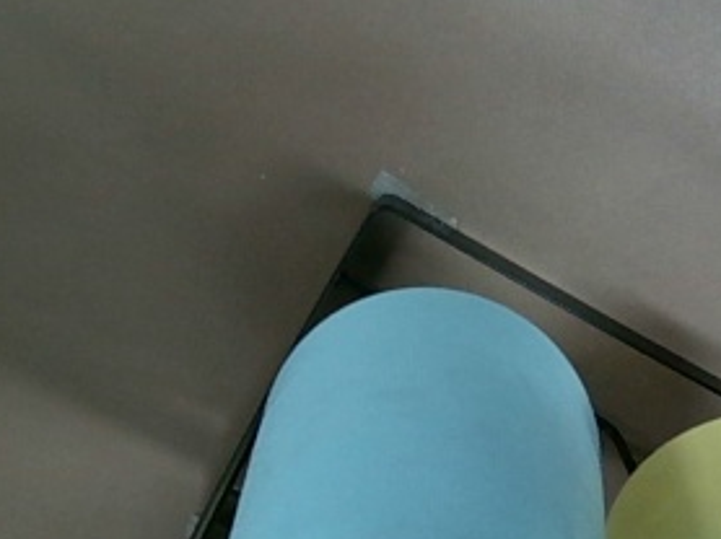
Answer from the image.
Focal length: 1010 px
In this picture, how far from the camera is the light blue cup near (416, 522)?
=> ~13.5 cm
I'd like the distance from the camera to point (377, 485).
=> ~14.3 cm
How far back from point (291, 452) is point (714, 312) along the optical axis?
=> ~13.5 cm
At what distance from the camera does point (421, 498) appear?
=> ~14.0 cm
